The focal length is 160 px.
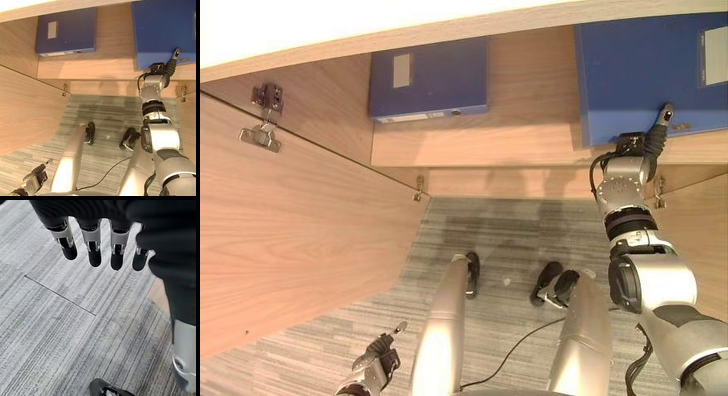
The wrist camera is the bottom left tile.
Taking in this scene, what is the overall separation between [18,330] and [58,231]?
43.0cm

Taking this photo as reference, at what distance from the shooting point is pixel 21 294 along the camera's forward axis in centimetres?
53.4

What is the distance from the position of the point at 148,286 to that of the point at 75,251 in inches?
16.77

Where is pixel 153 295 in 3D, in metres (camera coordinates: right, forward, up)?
(0.179, 0.513, 0.008)

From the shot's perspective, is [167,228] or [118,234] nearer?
[167,228]

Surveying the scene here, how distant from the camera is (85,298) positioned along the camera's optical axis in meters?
0.533

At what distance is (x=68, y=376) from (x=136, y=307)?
0.949ft

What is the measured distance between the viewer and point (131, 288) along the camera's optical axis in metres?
0.554

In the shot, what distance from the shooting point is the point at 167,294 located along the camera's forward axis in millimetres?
60

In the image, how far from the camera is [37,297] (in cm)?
53.0

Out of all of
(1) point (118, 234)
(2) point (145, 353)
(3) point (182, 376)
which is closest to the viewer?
(3) point (182, 376)

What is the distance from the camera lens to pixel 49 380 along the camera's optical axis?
43.3cm

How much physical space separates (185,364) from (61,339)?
0.448m

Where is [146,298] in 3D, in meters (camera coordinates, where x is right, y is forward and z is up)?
(0.165, 0.539, 0.000)

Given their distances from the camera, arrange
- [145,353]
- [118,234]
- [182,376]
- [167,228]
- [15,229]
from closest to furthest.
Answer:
[167,228] → [182,376] → [118,234] → [145,353] → [15,229]

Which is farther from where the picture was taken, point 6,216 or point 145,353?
point 6,216

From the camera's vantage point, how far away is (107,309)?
0.517 metres

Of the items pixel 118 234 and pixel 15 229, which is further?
pixel 15 229

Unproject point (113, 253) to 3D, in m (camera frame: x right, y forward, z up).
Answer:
(0.017, 0.183, 0.050)

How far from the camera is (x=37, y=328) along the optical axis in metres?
0.489

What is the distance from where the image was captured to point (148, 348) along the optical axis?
0.469m

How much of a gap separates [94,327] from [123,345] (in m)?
0.101

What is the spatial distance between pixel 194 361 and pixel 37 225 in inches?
28.36
